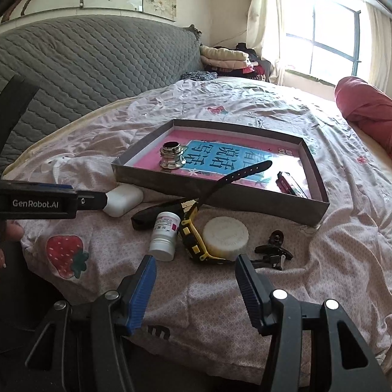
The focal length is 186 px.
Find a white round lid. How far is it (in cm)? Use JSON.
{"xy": [226, 237], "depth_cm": 18.6}
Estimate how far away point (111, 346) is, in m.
0.046
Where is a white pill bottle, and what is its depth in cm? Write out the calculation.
Pixel: (164, 235)
Endpoints: (159, 260), (169, 211)
Apparent size = sqrt((169 - 159)^2 + (260 - 211)^2) = 50 px
Physical size ≈ 5.1 cm
Depth = focal length * physical size / apparent size = 186 * 5.1 / 50 = 19.0 cm
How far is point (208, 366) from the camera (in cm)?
12.8
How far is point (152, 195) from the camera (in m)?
0.243
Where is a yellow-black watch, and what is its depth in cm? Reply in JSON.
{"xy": [195, 241], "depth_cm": 16.0}
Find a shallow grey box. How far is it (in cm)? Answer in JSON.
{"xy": [269, 205], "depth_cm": 20.6}
